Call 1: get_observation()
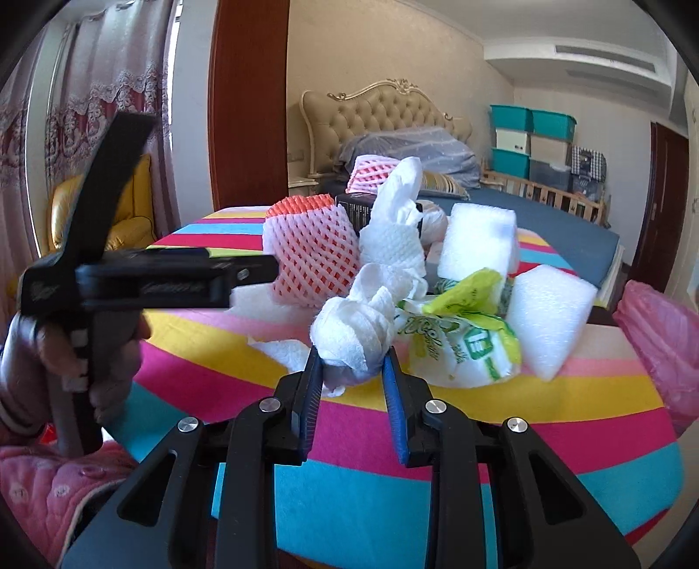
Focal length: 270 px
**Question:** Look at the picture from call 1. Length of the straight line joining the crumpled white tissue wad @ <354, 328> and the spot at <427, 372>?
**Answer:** approximately 90 millimeters

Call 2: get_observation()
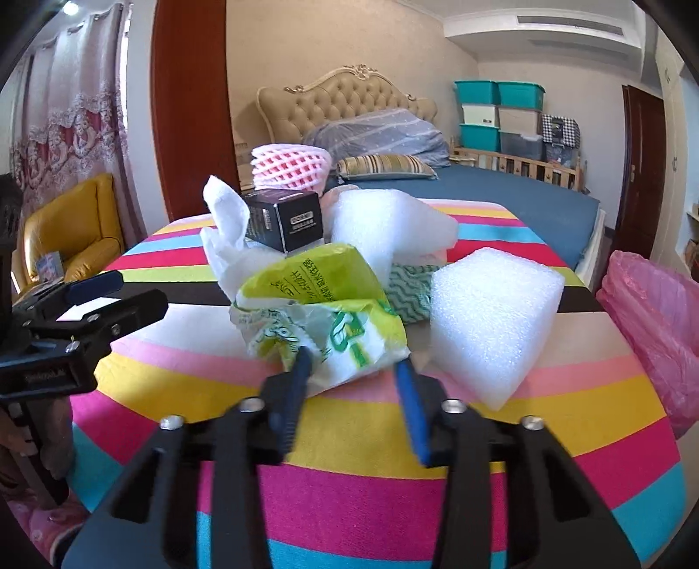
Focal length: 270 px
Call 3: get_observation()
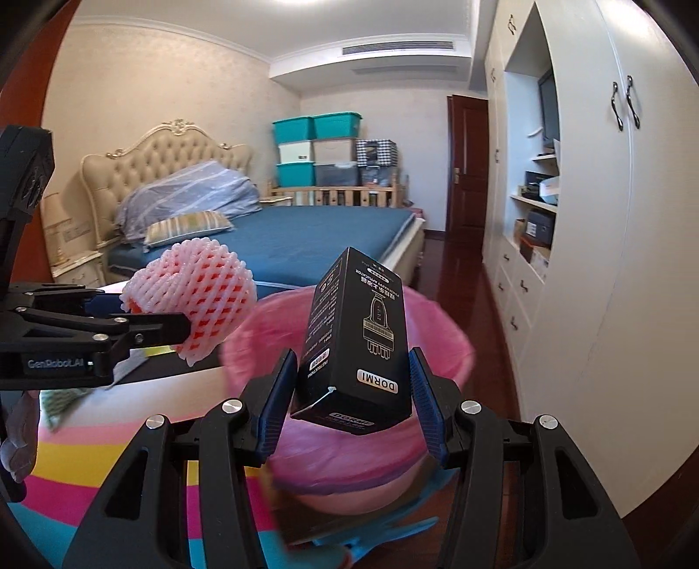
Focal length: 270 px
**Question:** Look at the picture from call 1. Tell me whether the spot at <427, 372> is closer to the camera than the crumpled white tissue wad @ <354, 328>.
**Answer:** no

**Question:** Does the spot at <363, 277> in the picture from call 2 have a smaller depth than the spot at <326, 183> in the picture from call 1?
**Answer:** yes

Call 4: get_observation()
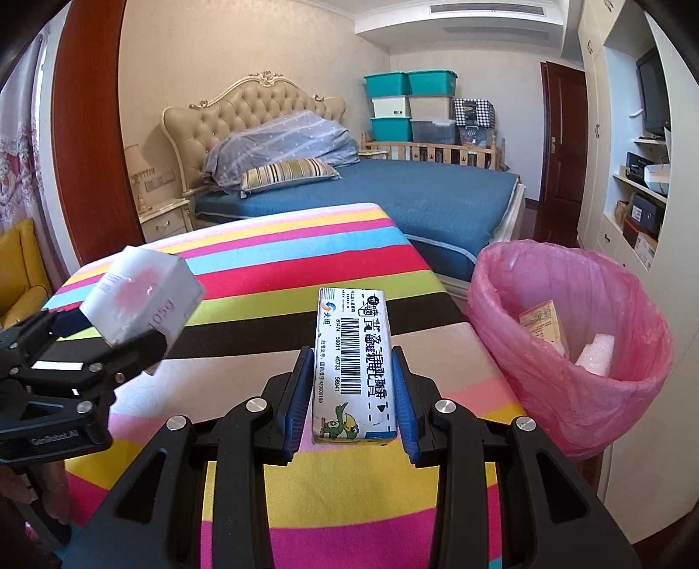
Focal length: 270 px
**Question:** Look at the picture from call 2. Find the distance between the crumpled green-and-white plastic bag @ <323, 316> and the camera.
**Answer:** approximately 118 millimeters

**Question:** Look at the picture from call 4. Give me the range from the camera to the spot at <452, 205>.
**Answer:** approximately 892 millimeters

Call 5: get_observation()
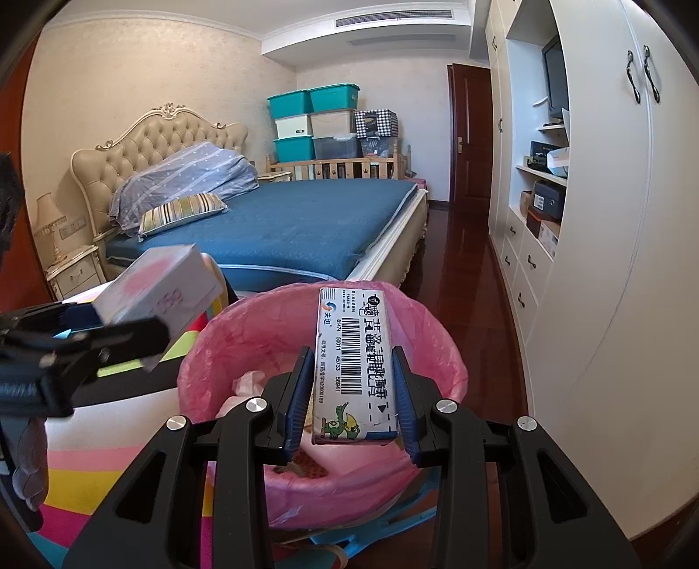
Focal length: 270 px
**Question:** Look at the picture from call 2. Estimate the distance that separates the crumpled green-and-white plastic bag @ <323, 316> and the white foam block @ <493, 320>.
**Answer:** approximately 75 millimeters

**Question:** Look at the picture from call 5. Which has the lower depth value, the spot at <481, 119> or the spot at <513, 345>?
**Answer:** the spot at <513, 345>

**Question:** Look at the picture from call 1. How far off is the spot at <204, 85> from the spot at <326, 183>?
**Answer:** approximately 1193 millimeters

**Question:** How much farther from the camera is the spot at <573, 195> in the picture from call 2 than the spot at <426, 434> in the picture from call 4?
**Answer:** 1178 millimeters

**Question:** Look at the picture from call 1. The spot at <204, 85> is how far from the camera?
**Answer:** approximately 989 millimeters

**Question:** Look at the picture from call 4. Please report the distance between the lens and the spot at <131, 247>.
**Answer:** approximately 145 millimeters

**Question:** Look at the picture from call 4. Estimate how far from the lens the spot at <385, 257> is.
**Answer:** approximately 306 millimeters

